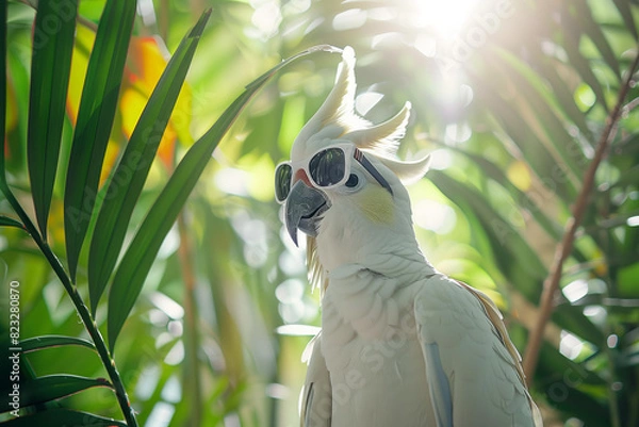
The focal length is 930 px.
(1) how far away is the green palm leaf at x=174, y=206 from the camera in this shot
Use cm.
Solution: 56.2 cm
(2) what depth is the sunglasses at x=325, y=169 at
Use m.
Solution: 0.606 m
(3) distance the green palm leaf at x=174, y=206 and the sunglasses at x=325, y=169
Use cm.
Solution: 10.5 cm
